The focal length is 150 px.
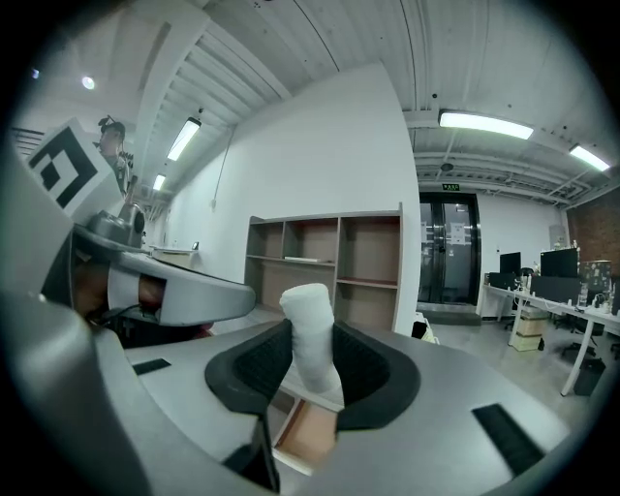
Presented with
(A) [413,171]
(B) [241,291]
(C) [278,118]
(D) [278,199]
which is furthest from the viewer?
(C) [278,118]

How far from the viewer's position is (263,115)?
4.181 feet

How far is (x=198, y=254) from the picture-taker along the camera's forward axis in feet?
5.328

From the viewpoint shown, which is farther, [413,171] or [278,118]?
[278,118]

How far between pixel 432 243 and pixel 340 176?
318.2 centimetres

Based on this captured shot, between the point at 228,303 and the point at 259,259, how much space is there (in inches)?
37.57

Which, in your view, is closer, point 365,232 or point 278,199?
point 365,232

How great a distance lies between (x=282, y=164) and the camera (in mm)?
1013

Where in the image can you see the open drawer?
[313,439]

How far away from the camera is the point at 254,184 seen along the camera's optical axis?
3.780ft

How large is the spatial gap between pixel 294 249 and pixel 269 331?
0.767m

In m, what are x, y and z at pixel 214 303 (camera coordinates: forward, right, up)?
(0.084, -0.066, -0.037)

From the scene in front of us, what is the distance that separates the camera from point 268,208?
3.386 ft

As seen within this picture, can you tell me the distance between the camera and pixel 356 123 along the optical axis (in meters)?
0.756

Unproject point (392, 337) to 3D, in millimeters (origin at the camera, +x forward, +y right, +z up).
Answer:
(71, 46, -52)

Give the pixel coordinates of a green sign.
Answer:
(447, 187)

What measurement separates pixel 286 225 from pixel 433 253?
341.5 cm

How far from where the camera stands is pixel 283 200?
96.9 centimetres

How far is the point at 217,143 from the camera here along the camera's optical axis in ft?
5.919
